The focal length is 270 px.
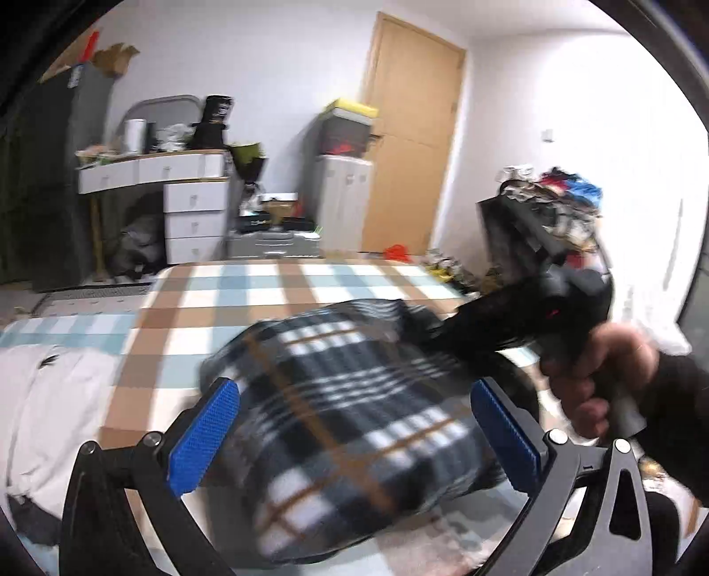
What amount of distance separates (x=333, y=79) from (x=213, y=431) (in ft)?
6.411

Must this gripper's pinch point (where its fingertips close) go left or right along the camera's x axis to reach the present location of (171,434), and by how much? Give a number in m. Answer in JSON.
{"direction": "left", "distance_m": 0.056}

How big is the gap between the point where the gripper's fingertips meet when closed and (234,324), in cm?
26.5

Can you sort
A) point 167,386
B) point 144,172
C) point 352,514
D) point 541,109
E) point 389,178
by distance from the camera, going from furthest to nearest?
point 389,178
point 541,109
point 144,172
point 167,386
point 352,514

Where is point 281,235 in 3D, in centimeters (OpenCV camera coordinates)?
(-31.8, -28.4, 112.8)

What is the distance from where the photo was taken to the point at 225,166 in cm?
116.6

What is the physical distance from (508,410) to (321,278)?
1.571 feet

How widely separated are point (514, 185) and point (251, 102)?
1629 mm

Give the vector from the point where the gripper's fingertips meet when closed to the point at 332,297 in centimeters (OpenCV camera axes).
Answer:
(-3.8, -4.2, 34.0)

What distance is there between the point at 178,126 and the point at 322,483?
61.72 inches

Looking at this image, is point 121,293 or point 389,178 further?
point 389,178

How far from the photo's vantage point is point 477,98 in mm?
1563

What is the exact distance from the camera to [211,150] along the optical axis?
1.005 m

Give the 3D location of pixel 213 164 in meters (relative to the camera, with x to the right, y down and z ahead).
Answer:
(-0.671, -0.649, 1.052)

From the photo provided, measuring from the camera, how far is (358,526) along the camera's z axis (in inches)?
3.73

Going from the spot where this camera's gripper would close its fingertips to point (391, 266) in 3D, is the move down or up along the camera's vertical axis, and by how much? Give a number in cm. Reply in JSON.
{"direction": "up", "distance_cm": 12.1}

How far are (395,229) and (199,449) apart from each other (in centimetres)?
213.6

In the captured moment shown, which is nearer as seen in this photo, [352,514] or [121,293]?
[352,514]

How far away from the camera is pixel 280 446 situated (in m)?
0.119

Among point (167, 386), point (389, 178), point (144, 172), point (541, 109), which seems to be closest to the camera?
point (167, 386)

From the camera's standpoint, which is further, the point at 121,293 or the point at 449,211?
the point at 449,211

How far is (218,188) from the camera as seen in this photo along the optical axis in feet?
3.626

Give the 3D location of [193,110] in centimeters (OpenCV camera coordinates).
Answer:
(-91.2, -107.9, 106.1)

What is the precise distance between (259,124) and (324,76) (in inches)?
20.99

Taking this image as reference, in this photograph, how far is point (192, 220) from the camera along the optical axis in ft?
3.650

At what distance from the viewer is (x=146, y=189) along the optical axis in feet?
3.443

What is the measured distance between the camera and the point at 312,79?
129.3 cm
